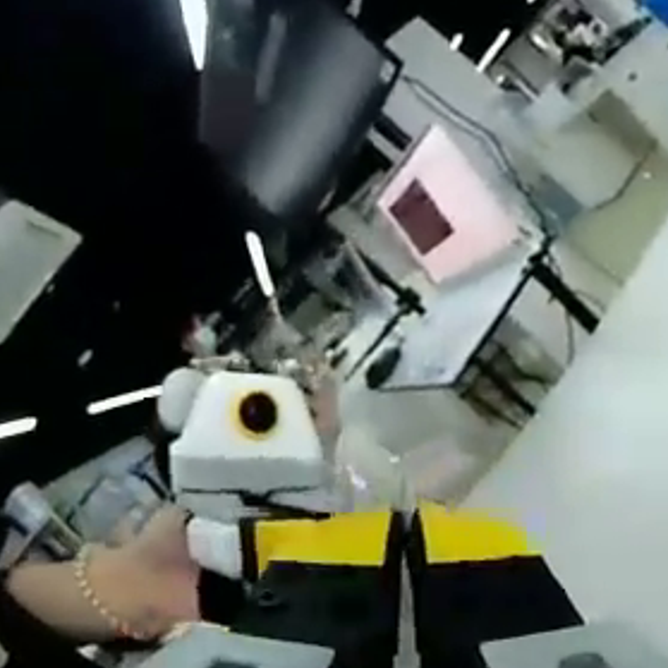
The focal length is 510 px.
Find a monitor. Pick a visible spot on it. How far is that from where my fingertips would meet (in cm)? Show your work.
Where the fingertips would meet: at (445, 494), depth ≈ 12.8 cm
Monitor: at (441, 209), depth ≈ 86.6 cm
Ahead = object depth - fingertip depth = 86.6 - 12.8 = 73.8 cm
Right of the fingertips ≈ 5.5 cm
Down from the fingertips ≈ -18.9 cm
Distance = √(ahead² + right² + down²) = √(73.8² + 5.5² + (-18.9)²) = 76.4 cm
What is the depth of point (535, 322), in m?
2.181
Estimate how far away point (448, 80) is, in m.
4.565
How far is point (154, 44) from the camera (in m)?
2.400
